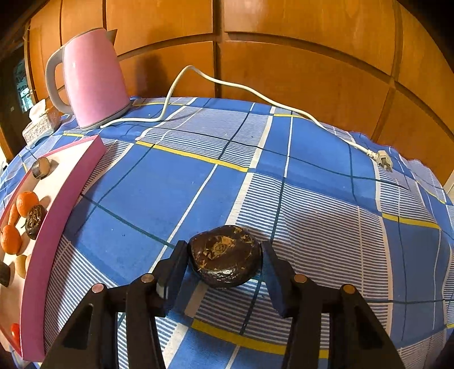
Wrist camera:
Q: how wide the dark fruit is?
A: Around 4.5 centimeters
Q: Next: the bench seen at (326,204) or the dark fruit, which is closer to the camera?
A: The dark fruit
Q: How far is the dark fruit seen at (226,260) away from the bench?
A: Around 12.4 centimeters
